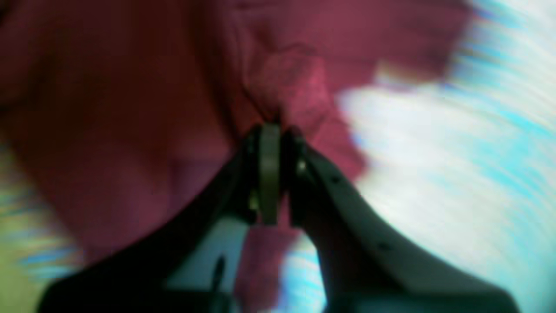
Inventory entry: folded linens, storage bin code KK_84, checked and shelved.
Check which of the point at x=158, y=37 and the point at x=527, y=260 is farther from the camera.
the point at x=527, y=260
How much is the distance from the spot at x=131, y=108 to the point at x=527, y=260?
roughly 53.0 centimetres
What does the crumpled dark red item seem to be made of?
It seems to be made of soft fabric.
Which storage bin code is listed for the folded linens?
The storage bin code listed is KK_84.
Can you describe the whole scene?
A blurry close-up shows a dark red, cloth-like item with folds, and a dark gripper reaching in from the bottom edge. To the right is a pale area with soft bluish patches, and the lower left corner has a yellowish-green tint.
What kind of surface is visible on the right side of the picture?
A pale surface with blurry bluish patches
